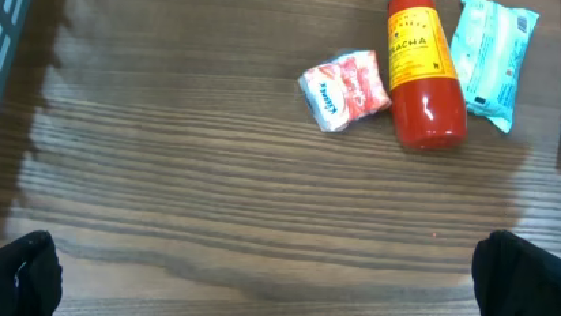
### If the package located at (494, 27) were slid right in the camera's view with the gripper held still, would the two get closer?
no

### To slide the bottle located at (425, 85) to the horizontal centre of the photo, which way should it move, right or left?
left

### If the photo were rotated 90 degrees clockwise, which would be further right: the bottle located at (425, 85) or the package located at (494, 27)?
the package

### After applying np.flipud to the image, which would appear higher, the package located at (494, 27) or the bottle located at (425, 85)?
the bottle

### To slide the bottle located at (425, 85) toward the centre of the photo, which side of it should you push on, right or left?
right

